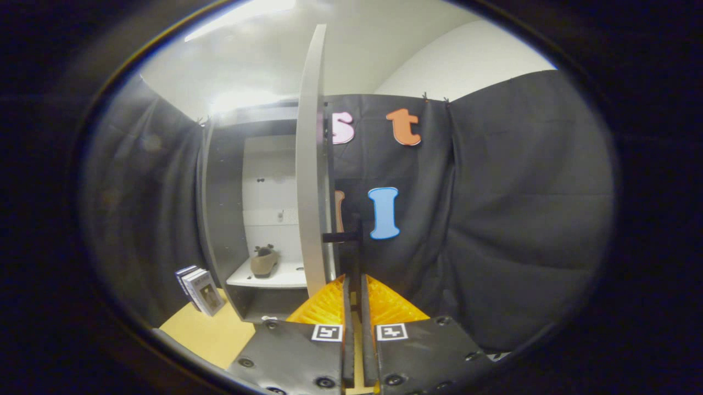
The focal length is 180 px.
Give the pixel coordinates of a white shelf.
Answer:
(274, 280)

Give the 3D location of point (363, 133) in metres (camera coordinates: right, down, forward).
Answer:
(0.025, -0.269, 0.545)

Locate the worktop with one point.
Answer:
[206,332]

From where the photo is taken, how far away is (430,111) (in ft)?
1.904

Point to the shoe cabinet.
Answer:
(219, 219)

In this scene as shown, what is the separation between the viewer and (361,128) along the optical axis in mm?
543

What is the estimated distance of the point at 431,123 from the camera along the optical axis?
0.588m

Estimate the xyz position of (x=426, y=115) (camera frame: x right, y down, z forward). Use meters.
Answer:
(0.274, -0.400, 0.584)

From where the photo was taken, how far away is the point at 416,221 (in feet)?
1.947

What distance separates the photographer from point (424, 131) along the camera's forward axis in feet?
1.949

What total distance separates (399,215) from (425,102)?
1.755ft

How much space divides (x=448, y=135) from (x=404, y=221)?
1.429ft

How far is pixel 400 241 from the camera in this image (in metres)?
0.585

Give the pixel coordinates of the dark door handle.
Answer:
(341, 237)

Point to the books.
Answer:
(200, 291)

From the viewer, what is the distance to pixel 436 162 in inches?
23.85

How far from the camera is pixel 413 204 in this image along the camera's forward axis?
59.8cm

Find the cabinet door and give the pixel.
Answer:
[310,164]
